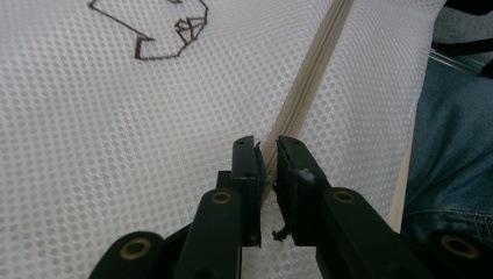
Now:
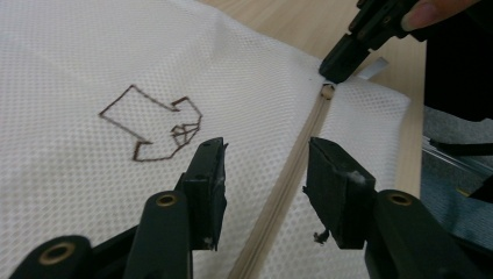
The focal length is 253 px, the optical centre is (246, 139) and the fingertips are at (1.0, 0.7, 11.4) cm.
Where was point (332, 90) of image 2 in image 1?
out of view
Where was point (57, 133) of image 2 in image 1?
[43, 25]
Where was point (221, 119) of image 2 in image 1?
[231, 11]
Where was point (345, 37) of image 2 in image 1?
out of view
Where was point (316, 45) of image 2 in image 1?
out of view
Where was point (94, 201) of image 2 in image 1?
[100, 100]
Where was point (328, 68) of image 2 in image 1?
out of view
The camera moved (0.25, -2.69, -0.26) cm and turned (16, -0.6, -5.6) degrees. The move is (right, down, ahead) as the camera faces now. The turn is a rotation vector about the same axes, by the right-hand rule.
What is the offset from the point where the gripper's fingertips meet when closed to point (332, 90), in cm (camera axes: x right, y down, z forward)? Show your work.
Same point in image 1: out of view, so can't triangulate
Depth by eye ≈ 22.4 cm
Right of the camera = (x − centre x) × depth / focal length = (332 − 246) × 22.4 / 253 = 7.6 cm
Down from the camera = (y − centre y) × depth / focal length = (90 − 139) × 22.4 / 253 = -4.3 cm
From the fingertips = (right, down, depth) − fingertips = (7.6, -4.3, 22.4) − (1.0, 0.7, 11.4) = (6.6, -5.0, 11.0) cm
Between the fingers? no
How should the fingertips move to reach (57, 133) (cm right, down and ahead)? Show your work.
Same point in image 1: (43, 25)
Lens distortion: small
Corrected for the turn = (43, 25) rotated by (-16, 0.6, 5.6) degrees = (72, 86)
Shift in y = 86 − 133 = -47 px
Pixels from centre = 86 − 139 = -53 px
Depth = (focal length × move down − pixels from centre × move ahead) / shift = (253 × (-2.69) − (-53) × (-0.26)) / (-47) = (-680.57 − 13.78) / (-47) = -694.35 / (-47) = 14.8 cm
Right of the camera ≈ -11.2 cm
Down from the camera ≈ -0.4 cm
From the fingertips = (right, down, depth) − fingertips = (-11.2, -0.4, 14.8) − (1.0, 0.7, 11.4) = (-12.2, -1.1, 3.4) cm
Between the fingers? no
